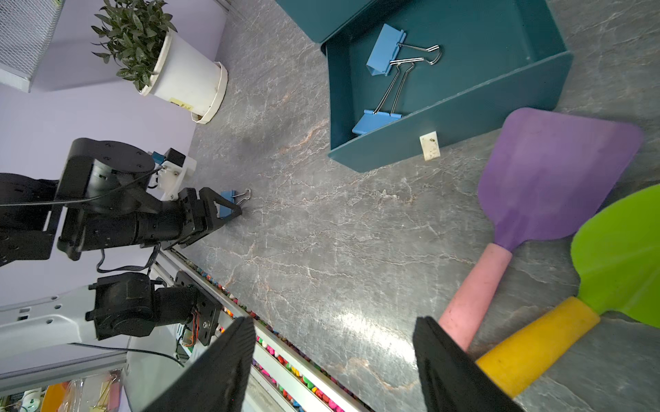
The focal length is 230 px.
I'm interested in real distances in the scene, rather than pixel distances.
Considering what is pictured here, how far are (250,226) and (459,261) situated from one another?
31.8cm

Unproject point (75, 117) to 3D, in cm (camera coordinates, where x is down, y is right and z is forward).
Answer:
(-17.0, -56.7, 51.0)

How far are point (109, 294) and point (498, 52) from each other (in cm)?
57.2

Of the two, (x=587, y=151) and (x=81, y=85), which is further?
(x=81, y=85)

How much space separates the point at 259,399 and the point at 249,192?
11.36 inches

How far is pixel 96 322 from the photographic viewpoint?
1.087 ft

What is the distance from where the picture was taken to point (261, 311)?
1.121 ft

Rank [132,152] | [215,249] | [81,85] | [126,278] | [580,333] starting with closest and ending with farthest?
[580,333] → [132,152] → [126,278] → [215,249] → [81,85]

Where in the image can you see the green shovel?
(621, 256)

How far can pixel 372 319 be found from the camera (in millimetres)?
243

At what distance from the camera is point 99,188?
9.75 inches

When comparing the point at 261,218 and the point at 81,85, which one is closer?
the point at 261,218

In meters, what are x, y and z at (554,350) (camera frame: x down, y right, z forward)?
(0.089, 0.141, 0.146)

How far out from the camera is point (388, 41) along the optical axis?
267 millimetres

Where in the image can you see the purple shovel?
(553, 171)

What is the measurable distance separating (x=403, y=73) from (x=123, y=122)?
0.67 meters

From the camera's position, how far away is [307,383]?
0.913 feet

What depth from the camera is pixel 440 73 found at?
0.25m

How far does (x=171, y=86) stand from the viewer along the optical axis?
523 mm
